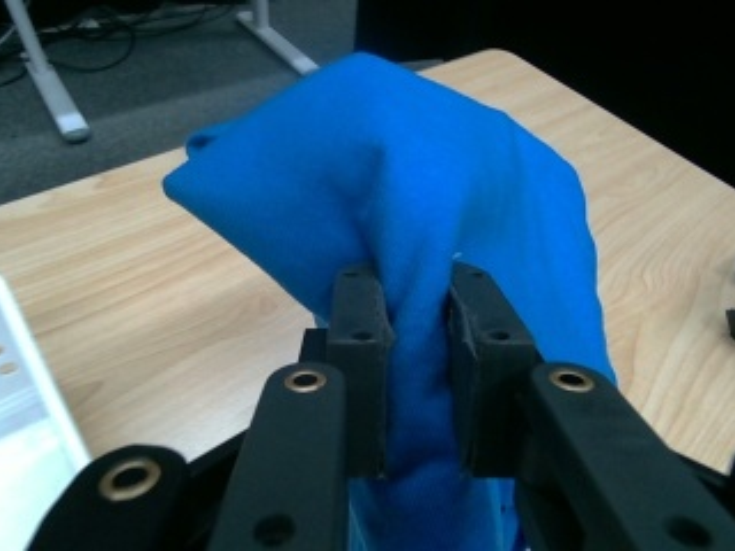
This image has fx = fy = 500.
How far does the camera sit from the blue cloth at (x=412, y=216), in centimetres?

10.2 cm

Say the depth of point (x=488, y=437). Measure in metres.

0.079 m

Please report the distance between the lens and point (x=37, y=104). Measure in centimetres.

142.0 cm

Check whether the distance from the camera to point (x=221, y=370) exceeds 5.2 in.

yes

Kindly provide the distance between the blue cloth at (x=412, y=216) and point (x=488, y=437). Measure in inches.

1.8 in

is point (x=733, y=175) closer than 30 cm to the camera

no

